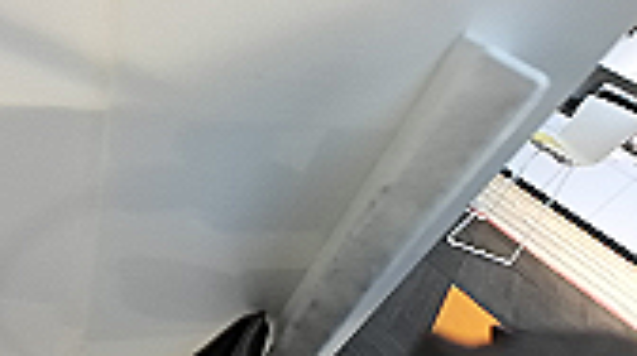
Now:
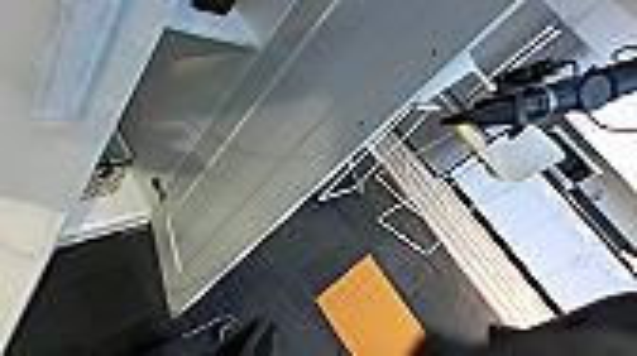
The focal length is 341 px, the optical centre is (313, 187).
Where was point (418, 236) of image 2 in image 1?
[496, 246]
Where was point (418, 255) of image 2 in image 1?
[502, 267]
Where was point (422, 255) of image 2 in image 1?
[507, 266]
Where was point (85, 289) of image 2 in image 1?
out of view
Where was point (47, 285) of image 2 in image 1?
out of view
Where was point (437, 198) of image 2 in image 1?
[501, 197]
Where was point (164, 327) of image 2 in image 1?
out of view
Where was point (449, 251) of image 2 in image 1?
[533, 256]
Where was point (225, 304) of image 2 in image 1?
out of view
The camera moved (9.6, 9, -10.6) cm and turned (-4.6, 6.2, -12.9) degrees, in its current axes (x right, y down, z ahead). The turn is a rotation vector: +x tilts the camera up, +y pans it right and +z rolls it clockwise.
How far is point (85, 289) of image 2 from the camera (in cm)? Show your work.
Same point in image 1: out of view, so can't triangulate
Depth ≈ 100.4 cm
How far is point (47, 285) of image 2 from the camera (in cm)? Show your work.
Same point in image 1: out of view, so can't triangulate
Depth ≈ 94.7 cm
